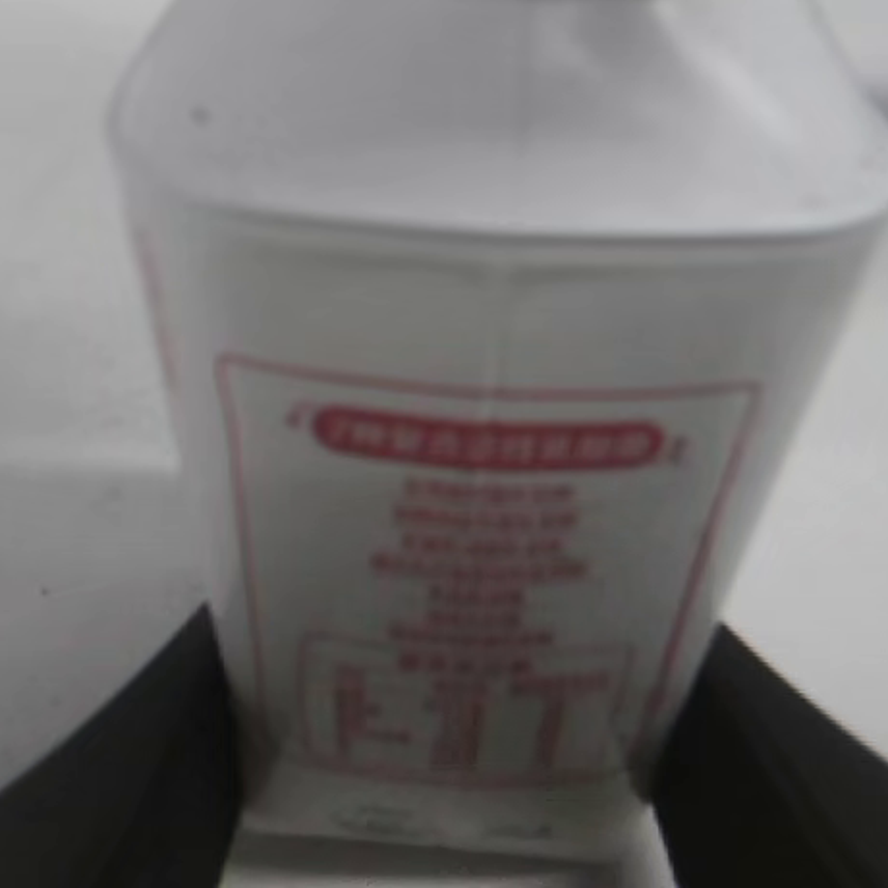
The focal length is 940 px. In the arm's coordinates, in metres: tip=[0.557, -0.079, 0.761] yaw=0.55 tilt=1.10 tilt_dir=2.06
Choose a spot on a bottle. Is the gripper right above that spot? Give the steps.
Bottle: pixel (487, 348)
Spot straight below the gripper: (442, 685)
Offset right in the picture: about -0.006 m (as if seen from straight overhead; perspective puts the point's pixel right of the landing spot)
Offset up in the picture: about -0.006 m (as if seen from straight overhead; perspective puts the point's pixel above the landing spot)
Picture right, in the arm's axes = (cos(yaw), sin(yaw)) = (cos(0.55), sin(0.55)) = (0.853, 0.523)
Picture up, in the arm's axes = (-sin(yaw), cos(yaw)) = (-0.523, 0.853)
Move = offset right * picture right + offset up * picture up = -0.006 * (0.853, 0.523) + (-0.006) * (-0.523, 0.853) = (-0.002, -0.008) m
Goal = tip + move = (0.557, -0.079) + (-0.002, -0.008) = (0.555, -0.087) m
Length of the move = sqrt((-0.002)^2 + (-0.008)^2) = 0.008 m
Lined up (within 0.02 m)? 0.008 < 0.02, so yes
